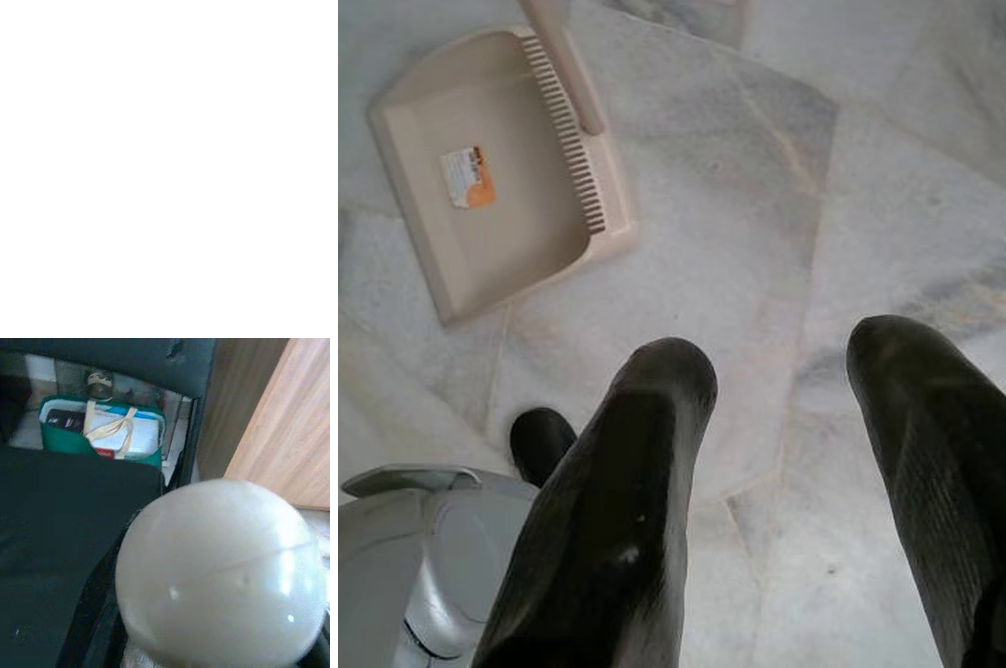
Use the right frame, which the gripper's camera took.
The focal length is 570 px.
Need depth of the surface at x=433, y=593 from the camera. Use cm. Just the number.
26.0
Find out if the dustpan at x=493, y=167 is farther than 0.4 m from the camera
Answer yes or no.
yes
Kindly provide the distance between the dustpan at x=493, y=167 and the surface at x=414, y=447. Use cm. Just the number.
32.1
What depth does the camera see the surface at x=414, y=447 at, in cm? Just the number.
63.4
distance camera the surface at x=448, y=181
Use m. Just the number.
0.615
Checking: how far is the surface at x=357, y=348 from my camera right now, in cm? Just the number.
63.2
